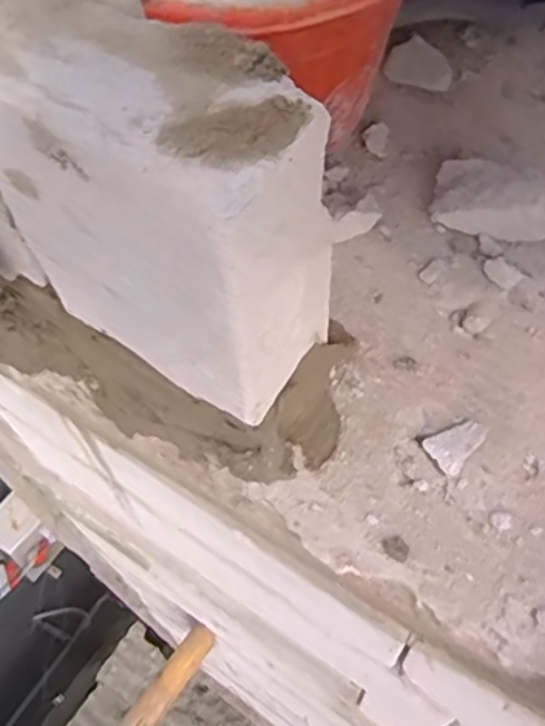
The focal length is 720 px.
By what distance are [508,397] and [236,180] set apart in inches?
9.69

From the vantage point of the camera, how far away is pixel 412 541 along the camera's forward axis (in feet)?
1.25

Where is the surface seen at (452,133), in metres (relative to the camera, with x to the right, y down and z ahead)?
(0.132, -0.168, 0.528)

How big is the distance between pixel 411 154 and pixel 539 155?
0.09m

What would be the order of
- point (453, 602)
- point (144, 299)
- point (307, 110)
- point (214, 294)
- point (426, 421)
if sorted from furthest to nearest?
point (426, 421) → point (453, 602) → point (144, 299) → point (214, 294) → point (307, 110)

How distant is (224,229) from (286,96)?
5.4 centimetres

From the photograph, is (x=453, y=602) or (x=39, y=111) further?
(x=453, y=602)

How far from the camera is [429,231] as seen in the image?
0.48 meters

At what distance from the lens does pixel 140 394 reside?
0.43 m

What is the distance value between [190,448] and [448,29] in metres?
0.41

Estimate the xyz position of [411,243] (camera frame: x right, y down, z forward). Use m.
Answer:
(0.092, -0.079, 0.479)

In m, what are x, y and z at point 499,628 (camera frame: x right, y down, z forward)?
(0.112, 0.132, 0.359)

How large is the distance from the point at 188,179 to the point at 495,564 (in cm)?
25.5

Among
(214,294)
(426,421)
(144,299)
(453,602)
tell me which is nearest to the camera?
(214,294)

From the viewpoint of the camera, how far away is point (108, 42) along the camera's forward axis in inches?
10.72

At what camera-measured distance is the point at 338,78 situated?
0.44 m

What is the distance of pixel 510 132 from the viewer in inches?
20.68

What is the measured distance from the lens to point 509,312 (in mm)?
444

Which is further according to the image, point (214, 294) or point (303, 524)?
point (303, 524)

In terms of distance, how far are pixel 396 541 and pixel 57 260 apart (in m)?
0.23

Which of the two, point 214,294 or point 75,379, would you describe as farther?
point 75,379

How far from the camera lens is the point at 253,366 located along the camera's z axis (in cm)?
33.4

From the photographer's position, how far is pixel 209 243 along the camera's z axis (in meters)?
0.25
